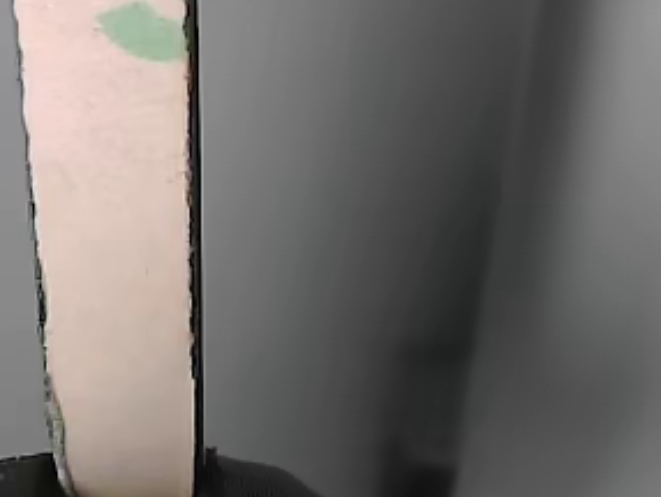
camera depth of the point at column 456, row 334: 19 cm.
camera depth of the point at column 377, row 149: 18 cm.
camera depth of the point at column 567, row 58: 23 cm.
camera depth of the point at column 574, row 3: 22 cm.
camera depth of the point at column 382, row 230: 19 cm.
